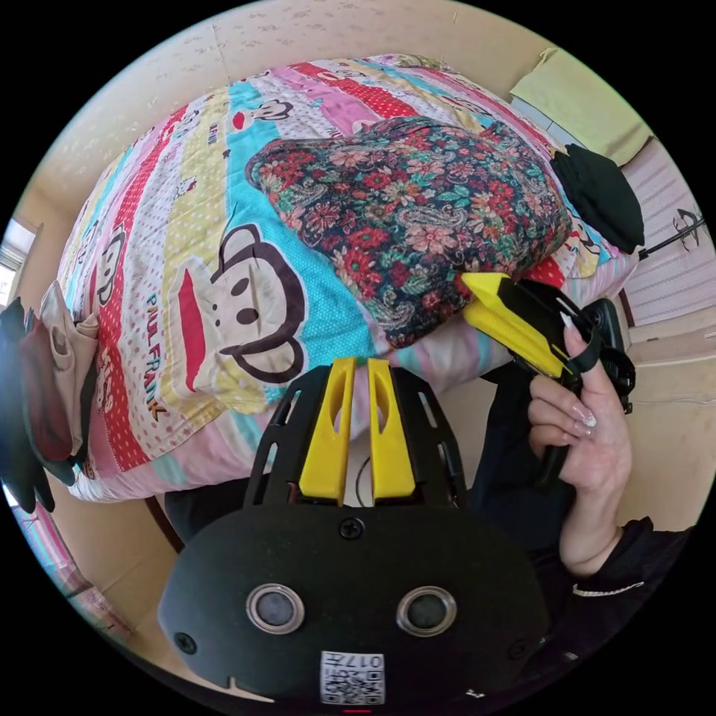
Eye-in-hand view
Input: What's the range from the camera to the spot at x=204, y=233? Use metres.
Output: Close to 0.225m.
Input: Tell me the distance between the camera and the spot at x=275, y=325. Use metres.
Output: The depth is 0.212m.
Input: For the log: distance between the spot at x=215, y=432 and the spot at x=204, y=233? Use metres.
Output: About 0.289m.
